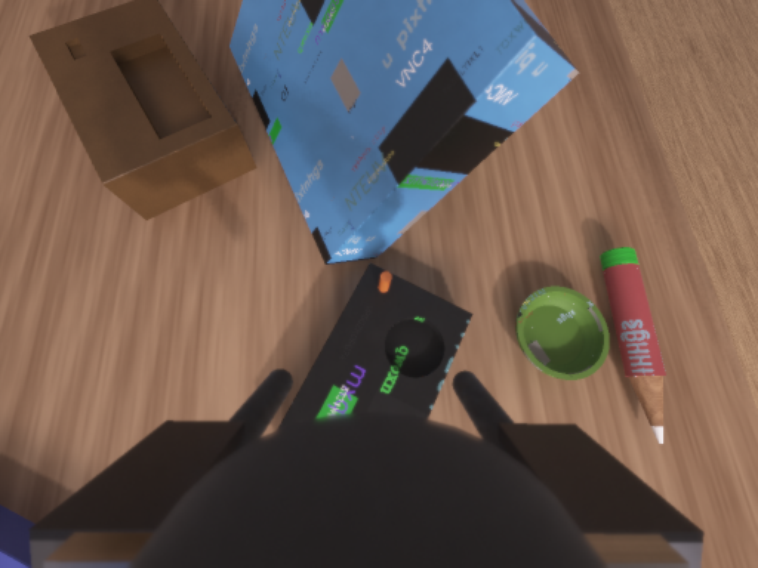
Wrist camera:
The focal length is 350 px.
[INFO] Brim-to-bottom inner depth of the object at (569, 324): 0.011 meters
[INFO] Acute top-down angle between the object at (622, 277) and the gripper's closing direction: 89 degrees
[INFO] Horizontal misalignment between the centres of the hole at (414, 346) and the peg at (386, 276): 0.036 meters
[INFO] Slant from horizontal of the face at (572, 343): 0 degrees
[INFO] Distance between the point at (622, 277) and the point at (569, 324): 0.042 meters
